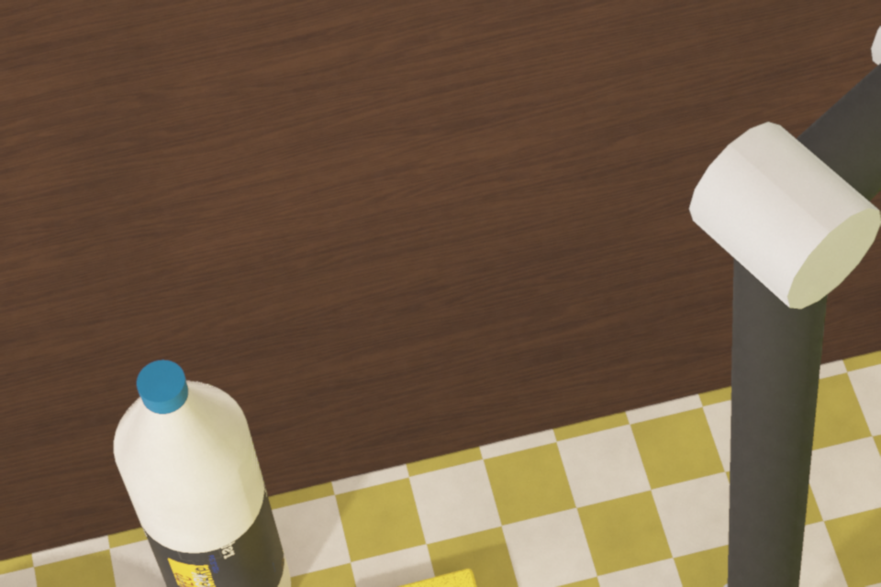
Input: What is the depth value of the spot at [237, 399]?
Output: 2.40 metres.
Input: Give me the range from the camera to the bottle at [197, 484].
Output: 1.39 metres.
Input: How far back from the lens is the spot at [373, 337]?
Output: 2.43 metres.
Input: distance the bottle at [197, 484] and the spot at [700, 342]
Output: 1.10 metres.
Input: In this picture, how far from the camera is the spot at [274, 534]?
Output: 1.53 metres.
Input: How far off is the spot at [875, 203] from whoever took this picture?
Output: 2.48 metres.
Input: How far off is the spot at [700, 342] from whoever took this picture?
Output: 2.40 metres.
Input: Tell me if the spot at [811, 204] is nearer to the camera than 1.7 metres. Reply YES or NO.
Output: YES.
